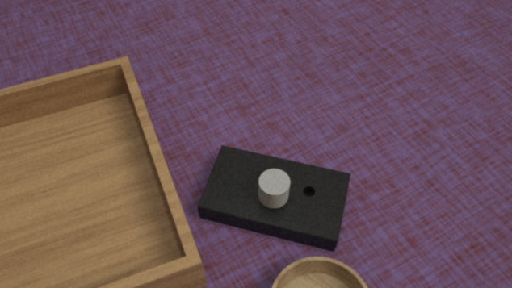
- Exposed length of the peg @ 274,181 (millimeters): 14
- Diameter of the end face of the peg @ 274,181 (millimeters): 17
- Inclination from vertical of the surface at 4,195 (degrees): 90
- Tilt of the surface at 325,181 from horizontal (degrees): 0
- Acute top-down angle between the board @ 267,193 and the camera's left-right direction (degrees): 15
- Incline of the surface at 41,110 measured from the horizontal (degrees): 90
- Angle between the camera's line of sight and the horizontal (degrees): 52
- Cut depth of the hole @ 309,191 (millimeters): 6
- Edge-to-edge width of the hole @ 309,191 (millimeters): 7
